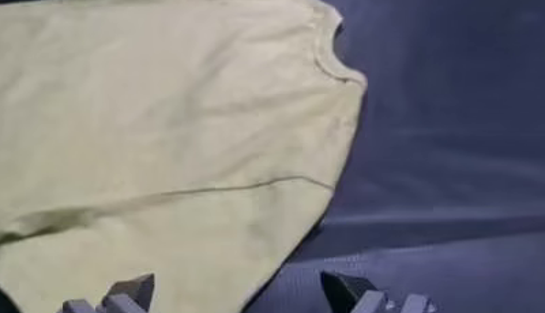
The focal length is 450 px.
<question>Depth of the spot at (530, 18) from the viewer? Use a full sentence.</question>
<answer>The depth of the spot at (530, 18) is 50.1 cm.</answer>
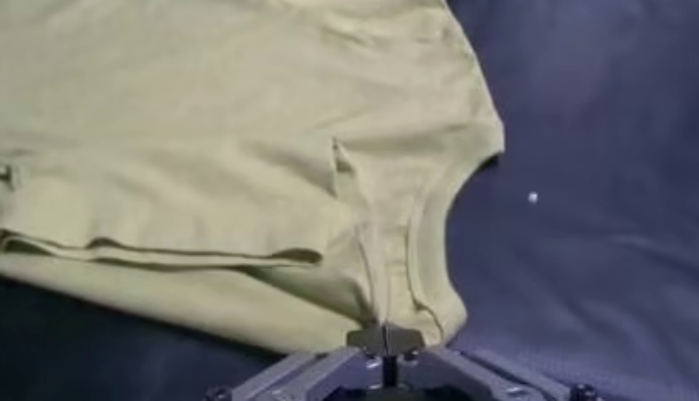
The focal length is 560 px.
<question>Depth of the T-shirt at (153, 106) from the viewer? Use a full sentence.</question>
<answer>The depth of the T-shirt at (153, 106) is 36.3 cm.</answer>
